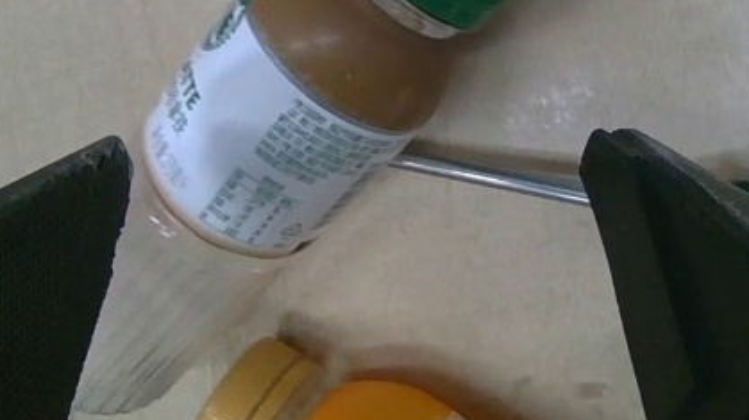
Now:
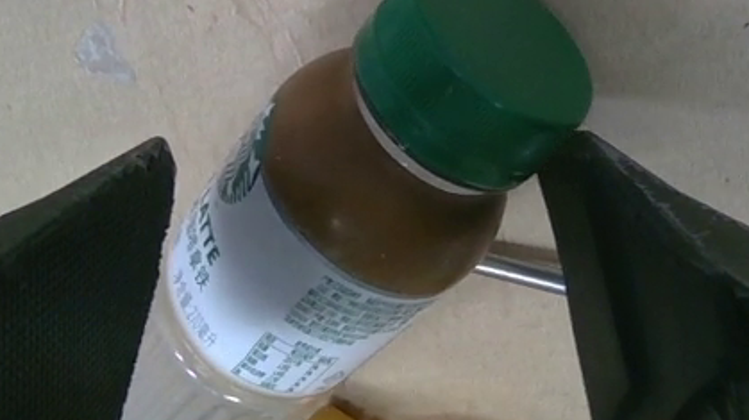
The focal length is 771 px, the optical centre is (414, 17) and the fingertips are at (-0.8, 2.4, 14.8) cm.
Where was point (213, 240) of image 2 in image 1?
[194, 87]
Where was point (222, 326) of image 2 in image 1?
[194, 167]
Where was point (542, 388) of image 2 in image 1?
[480, 307]
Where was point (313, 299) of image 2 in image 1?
[283, 125]
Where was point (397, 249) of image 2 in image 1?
[364, 73]
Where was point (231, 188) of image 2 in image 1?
[215, 37]
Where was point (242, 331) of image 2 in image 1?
[213, 170]
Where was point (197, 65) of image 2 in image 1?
out of view
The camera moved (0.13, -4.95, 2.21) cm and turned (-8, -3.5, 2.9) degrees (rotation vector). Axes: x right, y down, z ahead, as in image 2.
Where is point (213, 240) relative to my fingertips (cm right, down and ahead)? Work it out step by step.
In image 1: (194, 87)
Lens distortion: small
With the camera's turn undone = (194, 87) rotated by (8, 3.5, -2.9) degrees = (246, -11)
Disparity in y = -11 − 240 = -251 px
Pixels from centre = -11 − 17 = -28 px
Depth = (focal length × move down − pixels from centre × move ahead) / disparity = (771 × (-4.95) − (-28) × 2.21) / (-251) = (-3816.45 − (-61.88)) / (-251) = -3754.57 / (-251) = 15.0 cm
Right of the camera = (x − centre x) × depth / focal length = (213 − 414) × 15.0 / 771 = -3.9 cm
Down from the camera = (y − centre y) × depth / focal length = (240 − 17) × 15.0 / 771 = 4.3 cm
From the fingertips = (right, down, depth) − fingertips = (-3.9, 4.3, 15.0) − (-0.8, 2.4, 14.8) = (-3.1, 1.9, 0.2) cm
Between the fingers? maybe
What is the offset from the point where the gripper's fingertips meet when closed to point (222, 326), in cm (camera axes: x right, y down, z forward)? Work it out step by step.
In image 1: (194, 167)
Lens distortion: small
With the camera's turn undone = (194, 167) rotated by (8, 3.5, -2.9) degrees = (252, 65)
Disparity in y = 65 − 326 = -261 px
Pixels from centre = 65 − 17 = 48 px
Depth = (focal length × move down − pixels from centre × move ahead) / disparity = (771 × (-4.95) − 48 × 2.21) / (-261) = (-3816.45 − 106.08) / (-261) = -3922.53 / (-261) = 15.0 cm
Right of the camera = (x − centre x) × depth / focal length = (222 − 414) × 15.0 / 771 = -3.7 cm
Down from the camera = (y − centre y) × depth / focal length = (326 − 17) × 15.0 / 771 = 6.0 cm
From the fingertips = (right, down, depth) − fingertips = (-3.7, 6.0, 15.0) − (-0.8, 2.4, 14.8) = (-2.9, 3.6, 0.2) cm
Between the fingers? no
